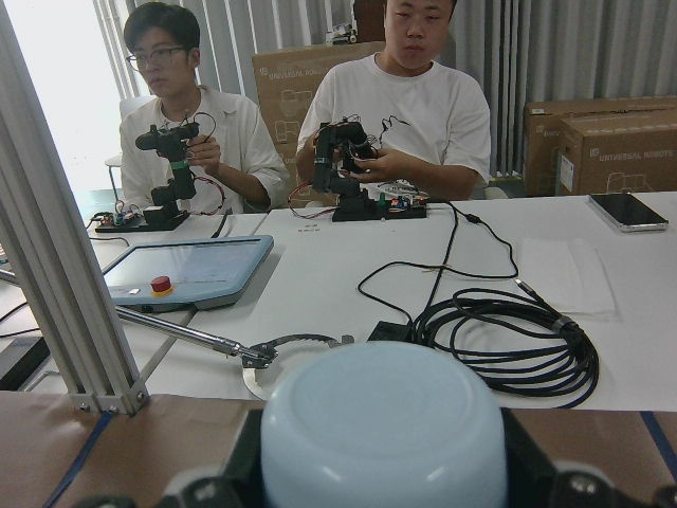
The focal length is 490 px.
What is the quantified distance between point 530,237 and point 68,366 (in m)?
0.74

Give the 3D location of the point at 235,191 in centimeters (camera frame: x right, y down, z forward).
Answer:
(-29.2, -17.5, 136.4)

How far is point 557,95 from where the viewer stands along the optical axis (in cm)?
305.5

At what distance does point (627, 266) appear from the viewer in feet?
2.48

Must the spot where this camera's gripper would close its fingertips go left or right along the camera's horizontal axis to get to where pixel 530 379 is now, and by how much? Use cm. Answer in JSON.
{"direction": "right", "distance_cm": 19.8}

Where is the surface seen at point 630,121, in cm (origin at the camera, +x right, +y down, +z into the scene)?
(144.6, -66.2, 244.2)

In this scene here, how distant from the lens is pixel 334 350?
140mm

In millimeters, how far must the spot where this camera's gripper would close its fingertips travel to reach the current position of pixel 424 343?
477

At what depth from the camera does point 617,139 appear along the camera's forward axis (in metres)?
2.30

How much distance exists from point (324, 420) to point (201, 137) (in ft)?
3.82

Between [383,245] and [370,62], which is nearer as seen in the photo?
[383,245]

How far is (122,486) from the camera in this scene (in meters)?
0.40

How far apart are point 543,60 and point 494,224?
247.2cm

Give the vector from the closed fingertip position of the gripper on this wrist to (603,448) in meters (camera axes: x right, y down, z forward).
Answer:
(0.194, 0.094, 0.223)

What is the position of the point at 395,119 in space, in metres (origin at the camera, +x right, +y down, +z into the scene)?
(0.152, -0.378, 1.380)

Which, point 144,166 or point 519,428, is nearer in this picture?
point 519,428

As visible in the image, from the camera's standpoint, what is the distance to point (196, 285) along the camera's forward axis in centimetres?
78.7

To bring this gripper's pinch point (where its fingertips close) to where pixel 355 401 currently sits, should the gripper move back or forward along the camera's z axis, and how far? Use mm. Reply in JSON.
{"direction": "back", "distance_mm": 41}

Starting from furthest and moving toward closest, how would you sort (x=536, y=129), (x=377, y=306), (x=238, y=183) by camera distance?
(x=536, y=129) > (x=238, y=183) > (x=377, y=306)

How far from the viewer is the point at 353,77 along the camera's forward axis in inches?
55.72

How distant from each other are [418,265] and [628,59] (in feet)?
9.31

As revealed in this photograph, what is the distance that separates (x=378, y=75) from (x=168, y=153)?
2.100ft

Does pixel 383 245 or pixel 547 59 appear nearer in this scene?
pixel 383 245

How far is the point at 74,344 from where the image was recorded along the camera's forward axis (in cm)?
43.7

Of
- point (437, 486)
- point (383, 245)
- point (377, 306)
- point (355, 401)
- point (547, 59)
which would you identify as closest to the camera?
point (437, 486)

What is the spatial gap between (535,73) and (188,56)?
2.35 metres

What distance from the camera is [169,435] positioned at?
1.454 feet
